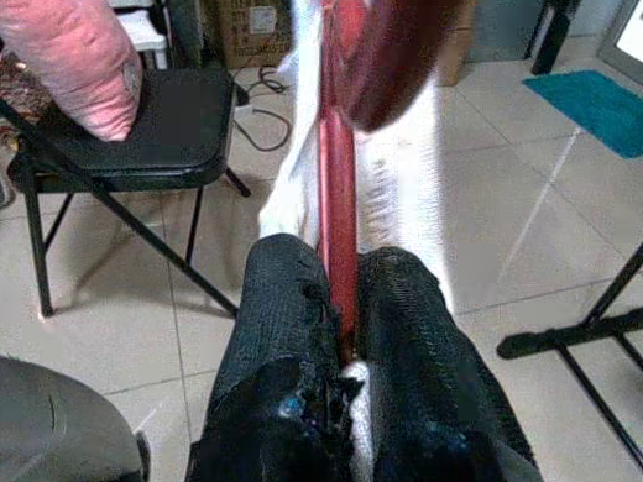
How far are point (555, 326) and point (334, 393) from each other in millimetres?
1200

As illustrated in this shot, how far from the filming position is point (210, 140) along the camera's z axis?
911 millimetres

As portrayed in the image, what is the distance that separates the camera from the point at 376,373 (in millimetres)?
71

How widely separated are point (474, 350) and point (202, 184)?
0.852m

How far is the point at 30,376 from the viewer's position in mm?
360

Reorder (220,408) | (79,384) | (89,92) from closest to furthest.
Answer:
(220,408) < (79,384) < (89,92)

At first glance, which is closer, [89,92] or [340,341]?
[340,341]

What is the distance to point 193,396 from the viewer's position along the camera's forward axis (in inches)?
38.21

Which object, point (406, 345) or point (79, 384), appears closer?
point (406, 345)

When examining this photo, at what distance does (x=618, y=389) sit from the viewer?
3.326 feet

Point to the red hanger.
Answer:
(335,200)

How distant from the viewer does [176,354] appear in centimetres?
102.7

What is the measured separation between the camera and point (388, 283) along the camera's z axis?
80mm

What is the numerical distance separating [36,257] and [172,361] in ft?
1.107

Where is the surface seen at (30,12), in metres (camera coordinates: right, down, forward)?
(-0.449, -0.352, 0.732)

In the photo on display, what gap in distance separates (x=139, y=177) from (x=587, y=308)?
1.024 metres

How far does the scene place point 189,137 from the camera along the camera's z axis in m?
0.912

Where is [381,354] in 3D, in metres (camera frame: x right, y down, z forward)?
(0.008, 0.016, 0.071)
